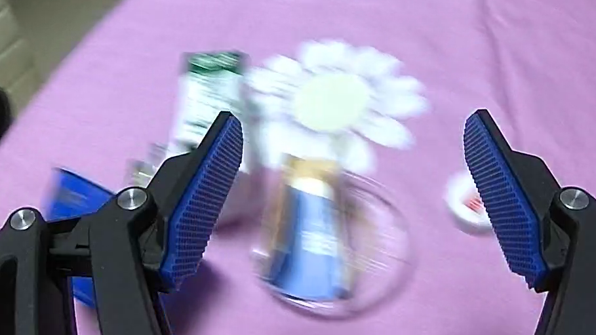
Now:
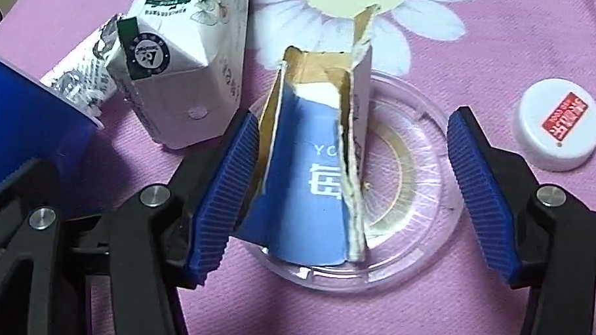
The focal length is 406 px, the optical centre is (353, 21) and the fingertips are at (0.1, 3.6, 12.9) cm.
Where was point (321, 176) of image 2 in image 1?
[315, 240]
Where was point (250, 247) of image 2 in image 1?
[264, 288]
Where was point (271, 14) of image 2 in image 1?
[268, 126]
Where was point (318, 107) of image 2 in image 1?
[311, 196]
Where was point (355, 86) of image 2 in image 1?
[335, 182]
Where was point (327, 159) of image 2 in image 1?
[318, 230]
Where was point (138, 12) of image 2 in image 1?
[186, 132]
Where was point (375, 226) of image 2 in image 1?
[352, 272]
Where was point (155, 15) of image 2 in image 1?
[192, 133]
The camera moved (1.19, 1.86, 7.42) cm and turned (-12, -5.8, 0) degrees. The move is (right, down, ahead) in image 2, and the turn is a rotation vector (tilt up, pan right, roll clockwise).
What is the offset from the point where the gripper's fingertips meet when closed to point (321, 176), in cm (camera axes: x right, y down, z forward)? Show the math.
In image 1: (315, 240)
Lens distortion: too large to triangulate
Estimated depth ~ 12.6 cm
Right of the camera ~ -1.0 cm
Down from the camera ~ 5.1 cm
From the fingertips = (right, down, depth) - fingertips = (-1.0, 5.1, 12.6) - (0.1, 3.6, 12.9) = (-1.1, 1.5, -0.3) cm
Between the fingers? maybe
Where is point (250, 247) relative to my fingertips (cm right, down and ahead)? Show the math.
In image 1: (264, 288)
Lens distortion: too large to triangulate
Estimated depth ~ 12.5 cm
Right of the camera ~ -3.7 cm
Down from the camera ~ 8.0 cm
From the fingertips = (right, down, depth) - fingertips = (-3.7, 8.0, 12.5) - (0.1, 3.6, 12.9) = (-3.8, 4.4, -0.4) cm
Between the fingers? no
